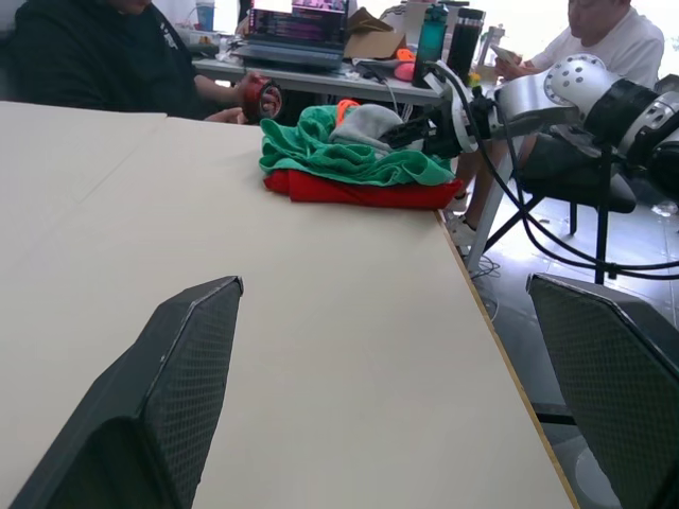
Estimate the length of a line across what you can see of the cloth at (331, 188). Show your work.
Actual size ≈ 22.1 cm
Endpoints: (265, 184), (453, 196)
Apparent size = √((453 - 265)² + (196 - 184)²) = 188 px
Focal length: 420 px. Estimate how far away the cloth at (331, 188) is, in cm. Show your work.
Depth = focal length · actual size / apparent size = 420 · 22.1 / 188 = 49.4 cm
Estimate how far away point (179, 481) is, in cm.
6.3
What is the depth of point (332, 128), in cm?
59.4
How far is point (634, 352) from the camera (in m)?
0.065
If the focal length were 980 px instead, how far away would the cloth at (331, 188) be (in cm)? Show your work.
Depth = focal length · actual size / apparent size = 980 · 22.1 / 188 = 115.2 cm
